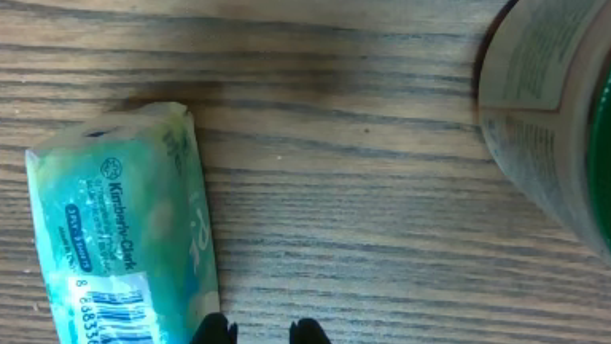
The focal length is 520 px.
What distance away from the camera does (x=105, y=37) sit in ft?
0.455

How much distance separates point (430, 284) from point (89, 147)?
107 millimetres

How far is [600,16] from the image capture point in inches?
3.40

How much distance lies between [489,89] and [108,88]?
4.01 inches

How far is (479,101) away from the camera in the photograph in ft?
0.448

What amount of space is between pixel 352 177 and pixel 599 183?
7.6cm

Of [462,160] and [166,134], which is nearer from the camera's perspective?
[166,134]

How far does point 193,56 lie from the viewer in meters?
0.140

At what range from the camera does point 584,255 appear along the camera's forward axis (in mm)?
155

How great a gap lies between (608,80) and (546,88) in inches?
0.74

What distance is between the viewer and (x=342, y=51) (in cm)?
13.9

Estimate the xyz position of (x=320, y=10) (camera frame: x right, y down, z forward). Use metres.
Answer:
(0.004, -0.043, 0.137)

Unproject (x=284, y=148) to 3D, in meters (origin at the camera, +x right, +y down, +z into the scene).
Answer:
(-0.006, -0.007, 0.147)

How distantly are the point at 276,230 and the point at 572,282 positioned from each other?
89 mm

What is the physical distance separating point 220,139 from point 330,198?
36 mm

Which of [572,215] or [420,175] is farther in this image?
[420,175]

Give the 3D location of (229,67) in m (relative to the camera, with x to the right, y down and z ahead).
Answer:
(-0.021, -0.029, 0.141)

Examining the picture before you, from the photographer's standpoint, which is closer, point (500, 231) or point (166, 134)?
point (166, 134)

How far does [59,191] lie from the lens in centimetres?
9.5

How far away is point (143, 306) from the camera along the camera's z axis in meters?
0.103

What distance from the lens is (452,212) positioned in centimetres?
15.2

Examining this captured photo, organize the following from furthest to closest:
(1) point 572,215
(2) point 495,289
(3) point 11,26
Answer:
(2) point 495,289 > (3) point 11,26 > (1) point 572,215

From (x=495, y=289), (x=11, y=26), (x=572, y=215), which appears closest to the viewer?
(x=572, y=215)
